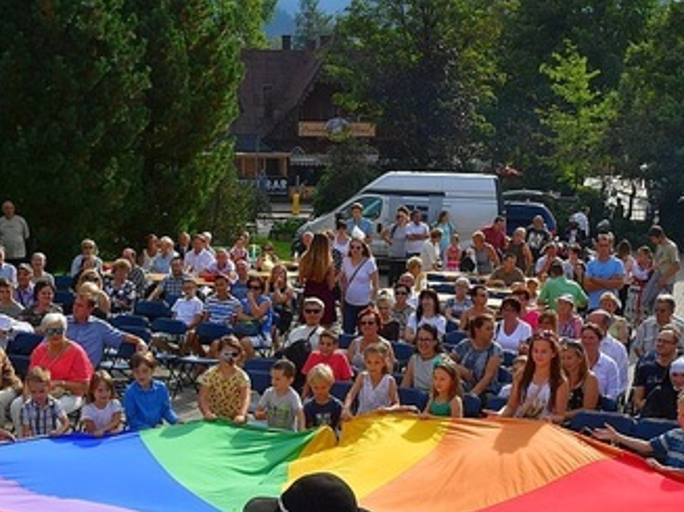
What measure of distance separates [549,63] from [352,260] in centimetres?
3314

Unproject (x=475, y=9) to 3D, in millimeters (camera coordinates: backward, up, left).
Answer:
(-40243, 8556, -4650)

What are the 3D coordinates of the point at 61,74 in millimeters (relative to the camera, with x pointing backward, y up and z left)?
(-18888, 3014, 4673)

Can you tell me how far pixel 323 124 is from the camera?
5228 centimetres

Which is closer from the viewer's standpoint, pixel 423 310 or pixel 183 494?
pixel 183 494

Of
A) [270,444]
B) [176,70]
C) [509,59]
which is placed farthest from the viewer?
[509,59]

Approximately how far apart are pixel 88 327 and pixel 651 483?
6.67 meters

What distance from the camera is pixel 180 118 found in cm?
2256

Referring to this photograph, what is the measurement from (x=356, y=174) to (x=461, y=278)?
23916 mm

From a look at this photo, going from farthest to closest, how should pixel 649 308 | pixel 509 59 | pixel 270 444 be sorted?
pixel 509 59
pixel 649 308
pixel 270 444

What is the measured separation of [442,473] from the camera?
7.28 meters

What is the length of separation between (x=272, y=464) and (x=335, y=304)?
7415mm

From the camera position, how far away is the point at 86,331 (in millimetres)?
11772

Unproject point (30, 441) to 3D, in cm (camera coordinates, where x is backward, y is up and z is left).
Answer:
(-766, -129, 216)

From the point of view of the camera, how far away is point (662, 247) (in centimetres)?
1748

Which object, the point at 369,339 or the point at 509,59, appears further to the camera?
the point at 509,59

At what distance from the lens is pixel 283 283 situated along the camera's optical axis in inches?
649

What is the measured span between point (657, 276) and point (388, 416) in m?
9.88

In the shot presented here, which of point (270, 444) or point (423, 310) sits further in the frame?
point (423, 310)

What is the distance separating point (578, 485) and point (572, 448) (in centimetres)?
53

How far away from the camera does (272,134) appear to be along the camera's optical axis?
5504cm

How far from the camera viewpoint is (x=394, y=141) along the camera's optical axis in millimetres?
39103

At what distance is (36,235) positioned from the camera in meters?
19.4
